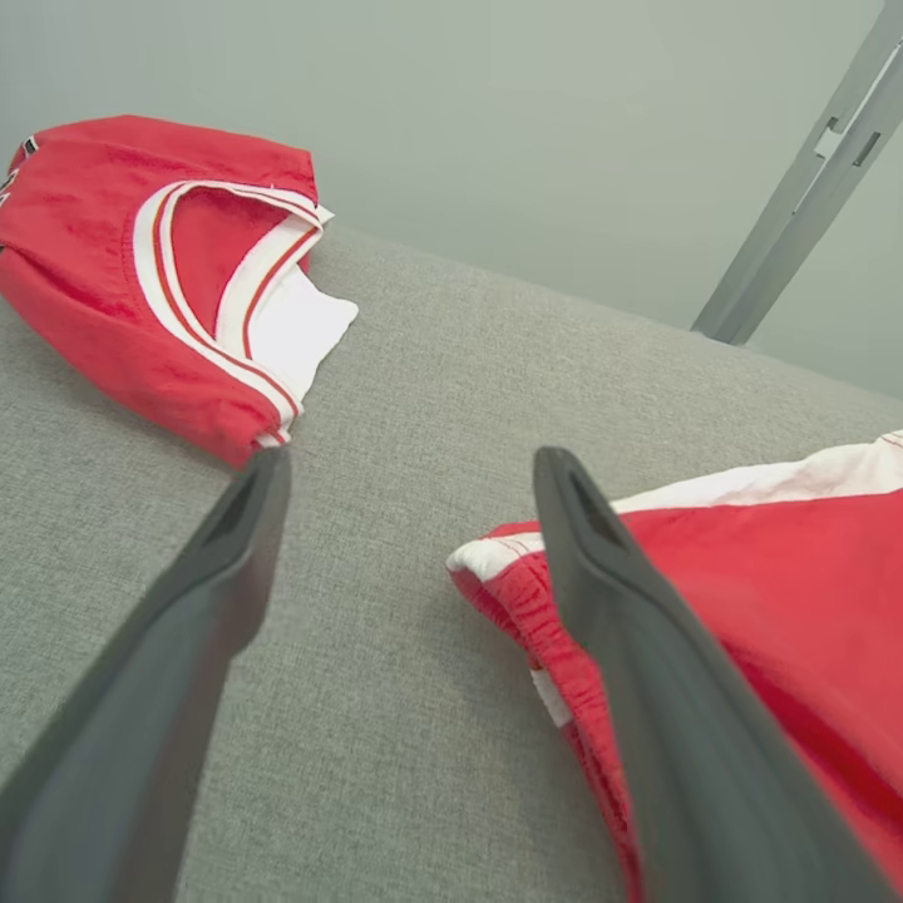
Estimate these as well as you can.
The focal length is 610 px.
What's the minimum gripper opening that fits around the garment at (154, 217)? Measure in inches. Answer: 6.8
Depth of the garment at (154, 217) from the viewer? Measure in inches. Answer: 11.0
